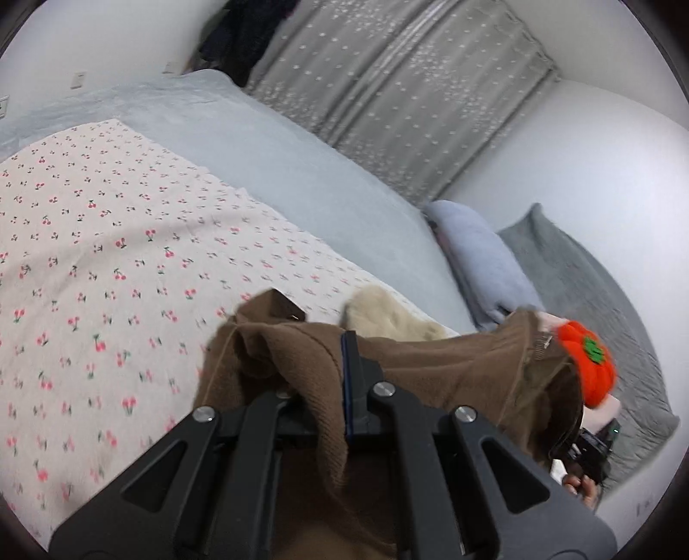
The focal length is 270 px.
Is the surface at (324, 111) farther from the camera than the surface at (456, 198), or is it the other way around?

The surface at (456, 198).

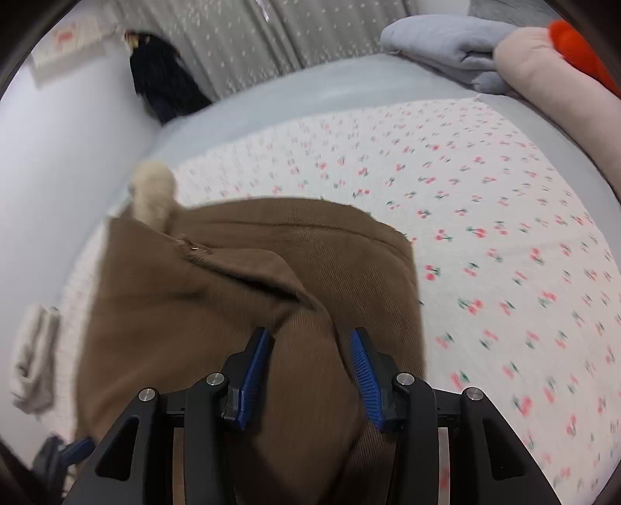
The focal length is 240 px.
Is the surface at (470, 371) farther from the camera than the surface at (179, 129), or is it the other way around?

The surface at (179, 129).

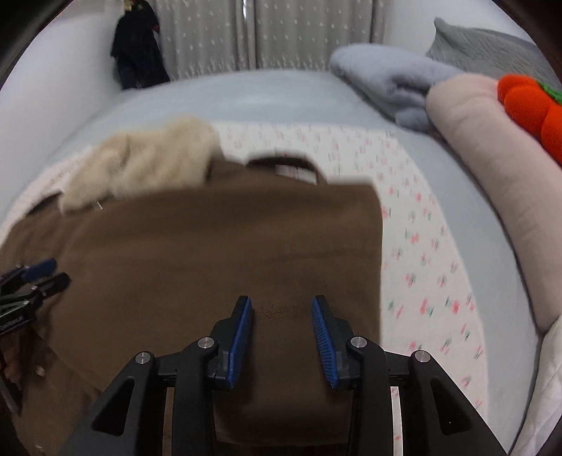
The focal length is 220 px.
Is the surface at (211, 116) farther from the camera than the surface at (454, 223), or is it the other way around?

The surface at (211, 116).

